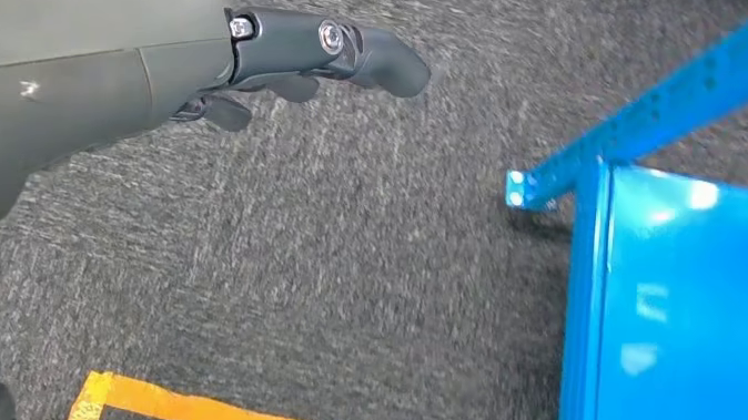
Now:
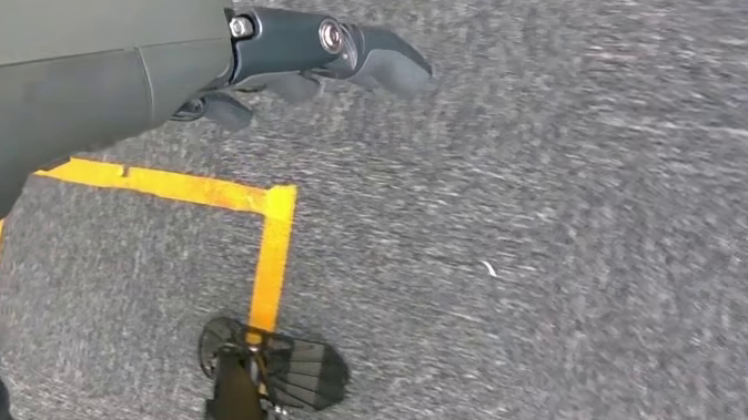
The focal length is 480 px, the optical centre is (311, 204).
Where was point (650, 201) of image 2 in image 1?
[426, 321]
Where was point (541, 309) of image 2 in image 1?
[336, 409]
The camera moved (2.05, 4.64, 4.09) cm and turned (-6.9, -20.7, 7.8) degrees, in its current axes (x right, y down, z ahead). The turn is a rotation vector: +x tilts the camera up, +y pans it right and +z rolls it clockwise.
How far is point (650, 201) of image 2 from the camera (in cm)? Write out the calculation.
In image 1: (426, 321)
Lens distortion: small
Without the rotation = (426, 321) rotated by (6.9, 20.7, -7.8) degrees = (646, 244)
Disparity in y = 244 − 201 = 43 px
Pixels from centre = 244 − 204 = 40 px
Depth = (focal length × move down − pixels from centre × move ahead) ÷ disparity = (480 × 4.64 − 40 × 4.09) ÷ 43 = (2227.2 − 163.6) ÷ 43 = 2063.6 ÷ 43 = 48.0 cm
